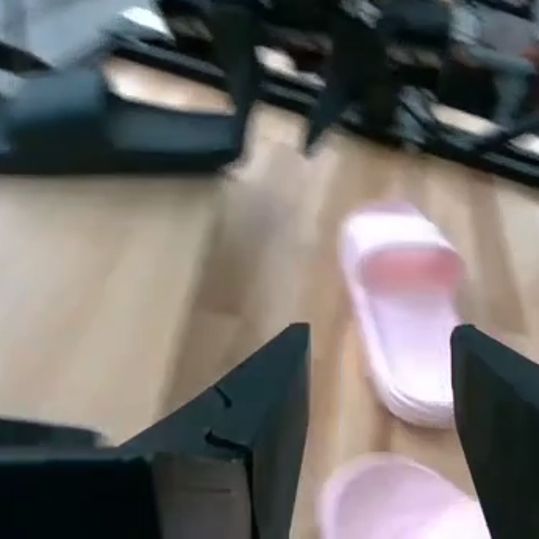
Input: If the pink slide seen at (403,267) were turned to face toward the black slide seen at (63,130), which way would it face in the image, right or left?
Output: left
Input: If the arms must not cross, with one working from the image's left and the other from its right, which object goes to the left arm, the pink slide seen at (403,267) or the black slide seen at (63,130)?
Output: the black slide
